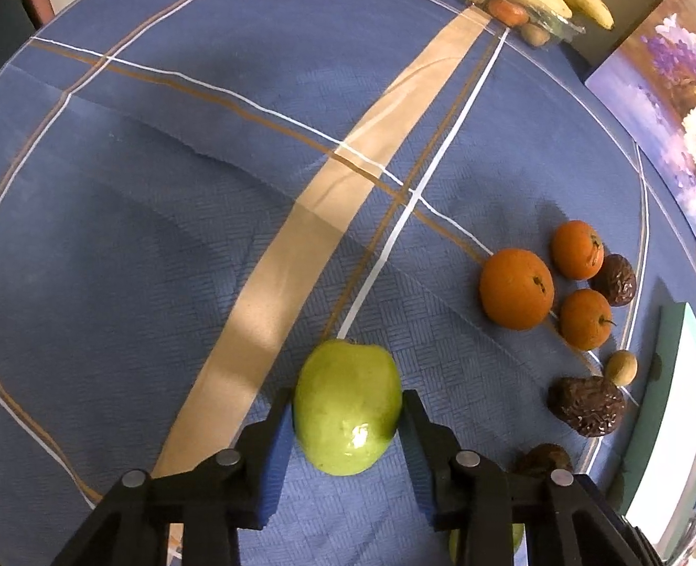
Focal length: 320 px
**Question:** How far does the camera sit from pixel (559, 239)? Answer in a sentence.
**Answer:** It's roughly 159 millimetres from the lens.

**Question:** Is pixel (472, 160) located more distant from the camera compared to pixel (278, 250)?
**Answer:** Yes.

**Question:** At what distance from the camera does pixel (552, 322) appear? Answer in a sentence.
**Answer:** It's about 160 millimetres away.

**Question:** What depth would a depth sensor at the camera report for pixel (152, 154)? Tell me briefly.
**Answer:** Looks like 135 millimetres.

**Question:** Please compute the straight-line distance between pixel (559, 239) and pixel (85, 165). Tell me briefly.
**Answer:** Around 273 millimetres, point to point.

**Question:** Pixel (85, 165) closer than 58 millimetres to the lens?
**Answer:** No.

**Question:** How far from pixel (100, 249) is pixel (472, 160)? Tell me briefly.
**Answer:** approx 202 millimetres

